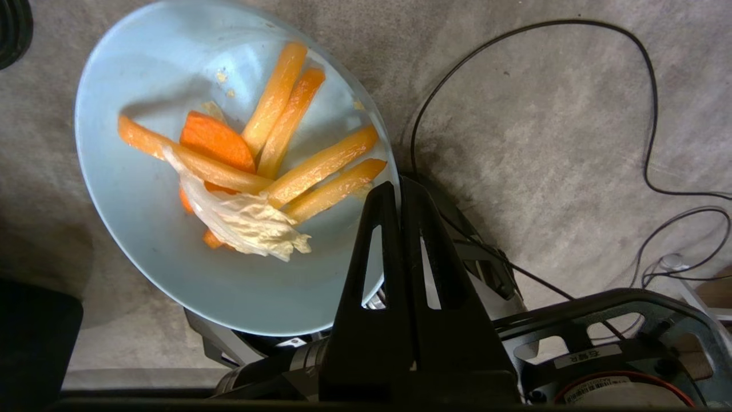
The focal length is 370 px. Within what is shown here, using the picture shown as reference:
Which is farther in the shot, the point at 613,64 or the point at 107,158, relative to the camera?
the point at 613,64

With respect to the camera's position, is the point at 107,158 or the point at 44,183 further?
the point at 44,183

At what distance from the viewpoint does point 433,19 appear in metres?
0.522

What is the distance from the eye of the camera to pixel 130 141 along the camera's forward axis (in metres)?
0.134

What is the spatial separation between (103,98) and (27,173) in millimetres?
738

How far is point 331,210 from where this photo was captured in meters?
0.166

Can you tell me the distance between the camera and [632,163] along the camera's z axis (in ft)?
2.476

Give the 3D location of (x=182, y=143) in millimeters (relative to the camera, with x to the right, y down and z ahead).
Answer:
(-72, -25, 142)

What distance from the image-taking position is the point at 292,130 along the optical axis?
14.7cm

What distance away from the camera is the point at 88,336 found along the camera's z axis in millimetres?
1066

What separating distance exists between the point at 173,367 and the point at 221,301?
53.51 inches

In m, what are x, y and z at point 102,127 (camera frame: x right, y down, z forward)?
(-0.095, -0.029, 0.130)

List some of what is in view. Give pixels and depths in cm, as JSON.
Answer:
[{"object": "scraps", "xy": [257, 172], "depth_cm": 15.3}, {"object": "dish", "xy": [152, 206], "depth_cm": 15.1}]

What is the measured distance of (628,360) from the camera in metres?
0.234

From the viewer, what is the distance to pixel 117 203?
0.140 meters

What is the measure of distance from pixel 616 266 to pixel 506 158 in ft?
1.935

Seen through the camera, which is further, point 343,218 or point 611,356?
point 611,356

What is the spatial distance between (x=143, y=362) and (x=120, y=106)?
137.6 cm
